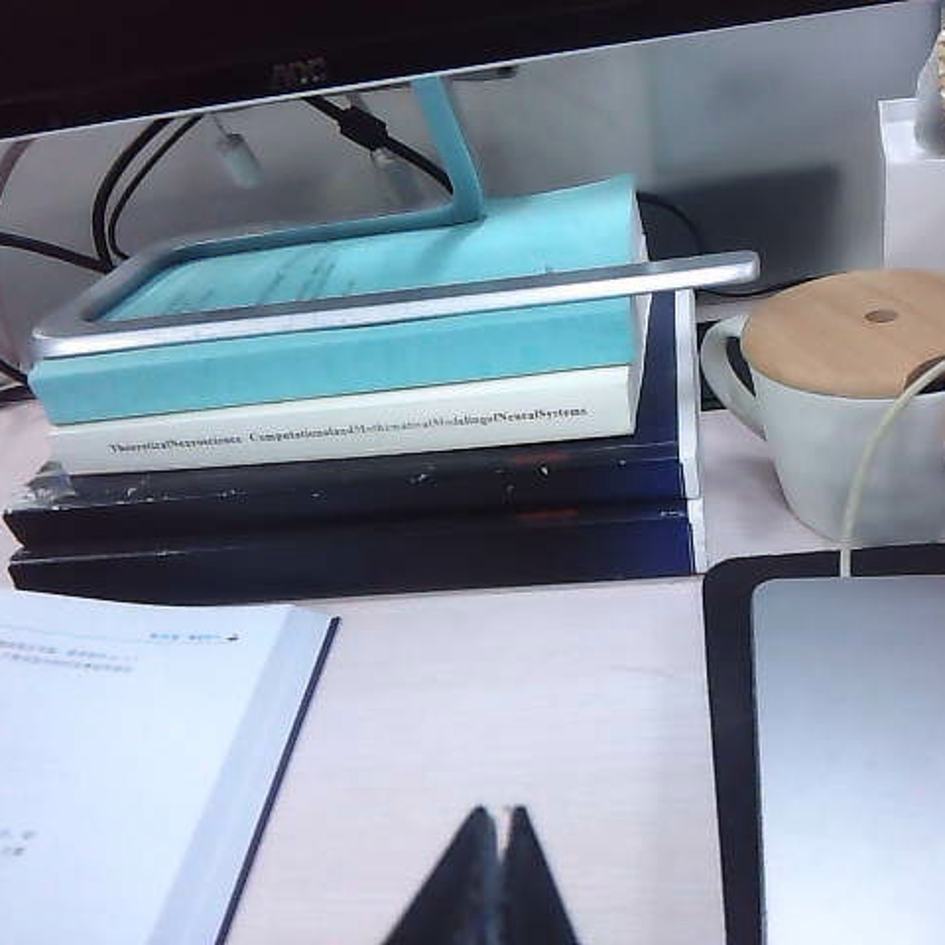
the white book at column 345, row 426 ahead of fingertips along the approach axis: 0.26m
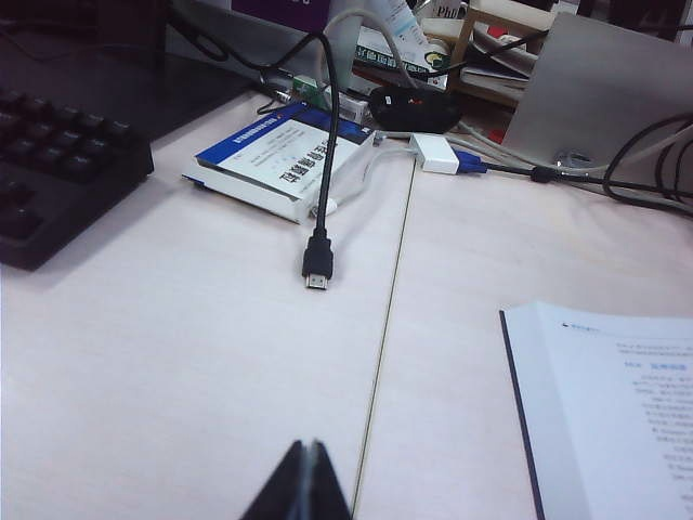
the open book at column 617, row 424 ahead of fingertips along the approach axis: 0.14m
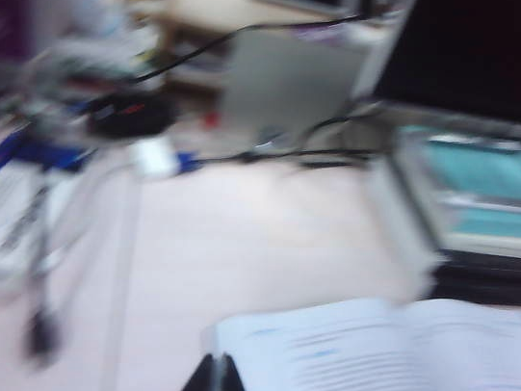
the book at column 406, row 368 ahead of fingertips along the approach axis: 0.20m
